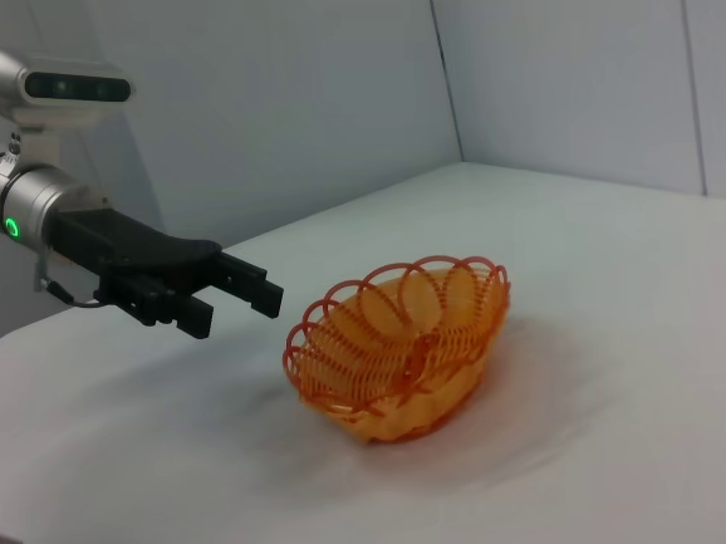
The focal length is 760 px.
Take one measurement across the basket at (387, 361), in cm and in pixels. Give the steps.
Physical span ≈ 12.1 cm
Opposite edges: (287, 373), (498, 332)
Apparent span = sqrt((498 - 287)^2 + (373 - 332)^2) = 215 px
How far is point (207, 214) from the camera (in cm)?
92.9
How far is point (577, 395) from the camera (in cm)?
41.8
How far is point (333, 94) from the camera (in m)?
0.928
